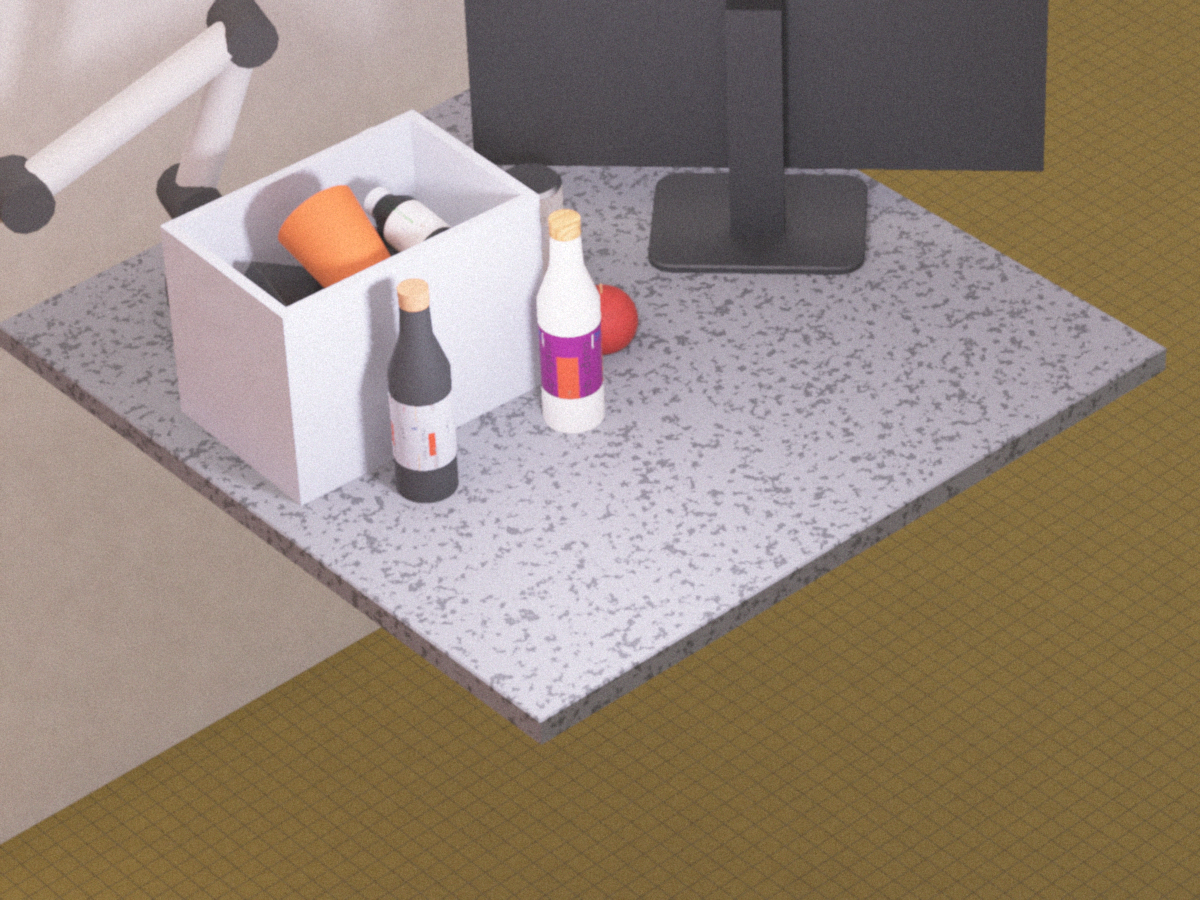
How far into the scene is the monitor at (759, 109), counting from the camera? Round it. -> Measured from the camera, the monitor at (759, 109) is 4.5 meters away.
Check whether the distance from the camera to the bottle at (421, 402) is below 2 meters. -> no
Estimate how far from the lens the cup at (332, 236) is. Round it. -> In camera coordinates, the cup at (332, 236) has a depth of 4.3 meters.
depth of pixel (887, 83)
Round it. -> The scene depth at pixel (887, 83) is 4.5 meters.
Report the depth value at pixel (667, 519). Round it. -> Pixel (667, 519) is at a depth of 4.3 meters.
